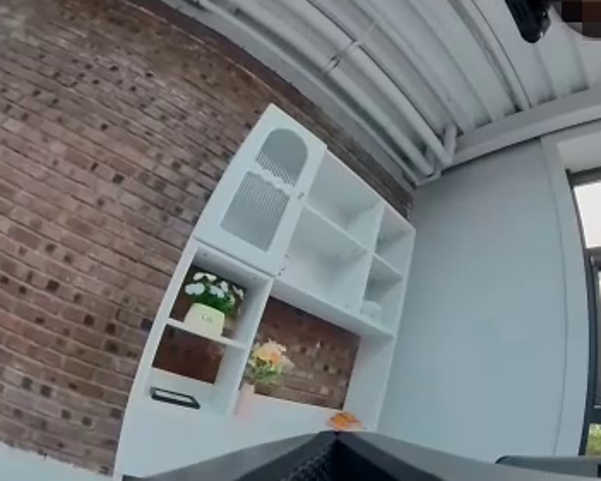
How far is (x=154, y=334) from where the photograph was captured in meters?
0.65

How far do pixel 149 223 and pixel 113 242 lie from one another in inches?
6.20

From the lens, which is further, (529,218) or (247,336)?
(529,218)

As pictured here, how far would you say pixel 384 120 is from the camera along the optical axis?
1.59m

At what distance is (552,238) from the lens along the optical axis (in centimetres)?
101.5

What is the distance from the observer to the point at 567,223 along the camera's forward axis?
977mm

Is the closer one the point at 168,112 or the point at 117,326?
the point at 117,326

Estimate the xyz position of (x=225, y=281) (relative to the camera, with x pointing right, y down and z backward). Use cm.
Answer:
(-26.4, 13.6, -88.8)

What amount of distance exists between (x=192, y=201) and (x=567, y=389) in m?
1.80

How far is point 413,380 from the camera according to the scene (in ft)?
4.00

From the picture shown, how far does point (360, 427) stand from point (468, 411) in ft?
1.79

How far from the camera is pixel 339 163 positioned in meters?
1.23

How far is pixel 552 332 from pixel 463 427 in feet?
2.05

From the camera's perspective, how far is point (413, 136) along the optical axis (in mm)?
1867

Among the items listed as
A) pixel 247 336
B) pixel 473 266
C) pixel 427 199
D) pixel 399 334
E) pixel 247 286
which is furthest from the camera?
pixel 427 199

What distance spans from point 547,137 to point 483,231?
0.85m

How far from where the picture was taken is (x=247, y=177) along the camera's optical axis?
930 millimetres

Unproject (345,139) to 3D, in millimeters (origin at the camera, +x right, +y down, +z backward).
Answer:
(297, -717, -1818)

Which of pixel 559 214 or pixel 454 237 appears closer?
pixel 559 214

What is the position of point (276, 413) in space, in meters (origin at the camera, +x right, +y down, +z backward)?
(-0.122, 0.727, -0.941)

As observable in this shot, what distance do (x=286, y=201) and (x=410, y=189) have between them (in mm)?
1534

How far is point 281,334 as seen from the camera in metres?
1.18

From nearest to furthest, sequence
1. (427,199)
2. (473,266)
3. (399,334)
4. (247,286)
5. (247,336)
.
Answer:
(247,336), (247,286), (473,266), (399,334), (427,199)
